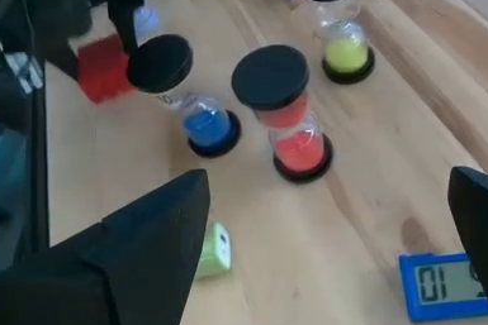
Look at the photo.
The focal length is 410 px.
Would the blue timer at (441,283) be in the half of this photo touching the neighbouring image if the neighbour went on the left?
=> No.
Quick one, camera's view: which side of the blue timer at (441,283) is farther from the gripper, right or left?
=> Right.
